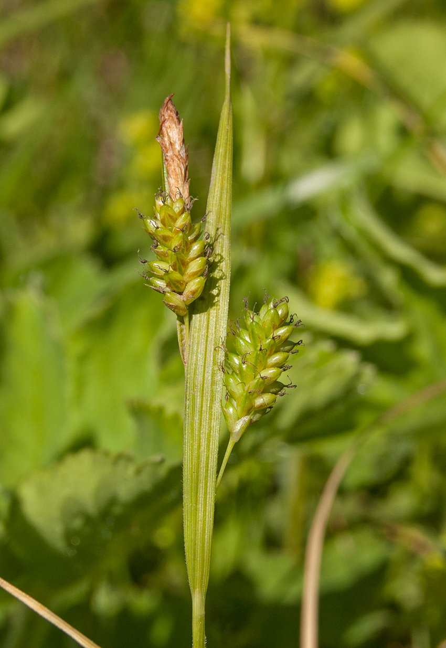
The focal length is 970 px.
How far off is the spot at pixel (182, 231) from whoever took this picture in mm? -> 99mm.
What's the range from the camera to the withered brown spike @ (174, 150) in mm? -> 98mm.
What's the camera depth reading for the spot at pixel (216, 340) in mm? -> 104mm.
